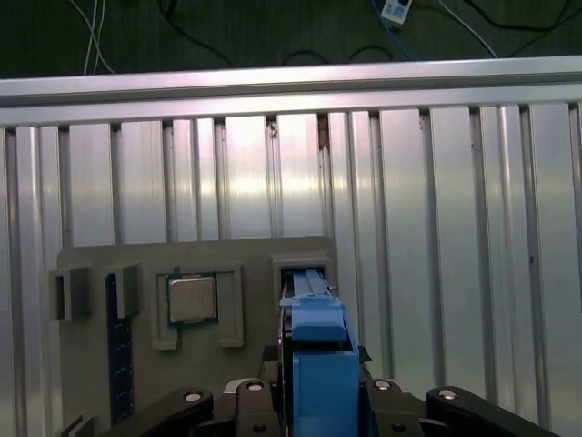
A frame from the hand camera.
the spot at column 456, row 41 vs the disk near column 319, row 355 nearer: disk near column 319, row 355
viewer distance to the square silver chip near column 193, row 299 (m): 0.256
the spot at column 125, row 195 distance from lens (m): 0.276
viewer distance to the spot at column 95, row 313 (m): 0.262
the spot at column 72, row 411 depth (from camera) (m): 0.261
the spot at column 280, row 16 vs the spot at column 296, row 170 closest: spot at column 296, row 170
